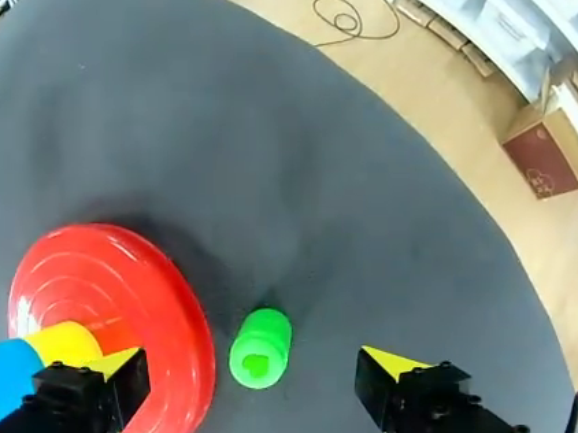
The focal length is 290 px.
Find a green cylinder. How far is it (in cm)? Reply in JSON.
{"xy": [260, 348], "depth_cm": 11.3}
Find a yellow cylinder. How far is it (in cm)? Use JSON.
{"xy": [66, 343], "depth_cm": 12.7}
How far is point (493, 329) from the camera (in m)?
0.142
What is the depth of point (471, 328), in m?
0.144
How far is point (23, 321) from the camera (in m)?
0.154
